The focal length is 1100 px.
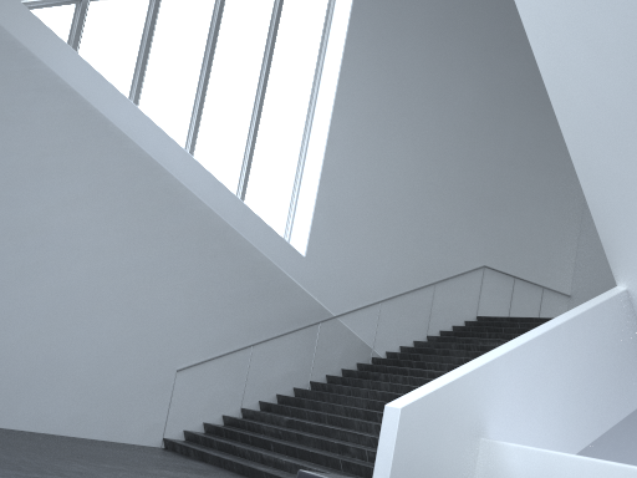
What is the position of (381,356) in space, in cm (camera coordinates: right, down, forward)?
(124, 230, 2162)

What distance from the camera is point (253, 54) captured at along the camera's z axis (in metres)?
20.1

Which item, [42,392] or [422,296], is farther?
[422,296]

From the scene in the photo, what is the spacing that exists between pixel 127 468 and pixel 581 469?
17.4ft

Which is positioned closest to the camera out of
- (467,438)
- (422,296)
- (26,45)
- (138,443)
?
(467,438)

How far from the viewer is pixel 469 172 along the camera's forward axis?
23392 millimetres

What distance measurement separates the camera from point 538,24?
46.1 ft

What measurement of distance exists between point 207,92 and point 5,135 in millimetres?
4227

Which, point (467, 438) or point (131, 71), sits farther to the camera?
point (131, 71)

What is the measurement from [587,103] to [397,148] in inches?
306

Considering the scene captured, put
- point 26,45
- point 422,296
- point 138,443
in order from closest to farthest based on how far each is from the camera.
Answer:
point 26,45
point 138,443
point 422,296

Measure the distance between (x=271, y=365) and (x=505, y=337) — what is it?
454 centimetres

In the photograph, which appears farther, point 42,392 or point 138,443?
point 138,443

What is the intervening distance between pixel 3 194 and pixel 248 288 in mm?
4835

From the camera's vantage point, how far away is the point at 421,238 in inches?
881

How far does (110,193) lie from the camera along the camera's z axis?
17.4m

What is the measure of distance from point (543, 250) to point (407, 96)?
565 centimetres

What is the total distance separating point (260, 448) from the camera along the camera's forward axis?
54.7ft

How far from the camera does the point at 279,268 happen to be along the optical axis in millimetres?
19778

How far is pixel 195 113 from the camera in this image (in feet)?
62.6

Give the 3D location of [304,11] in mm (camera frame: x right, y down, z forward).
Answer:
(-267, -4309, 20903)

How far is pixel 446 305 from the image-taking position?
2295cm

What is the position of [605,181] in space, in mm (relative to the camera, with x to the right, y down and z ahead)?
(4007, -808, 15267)
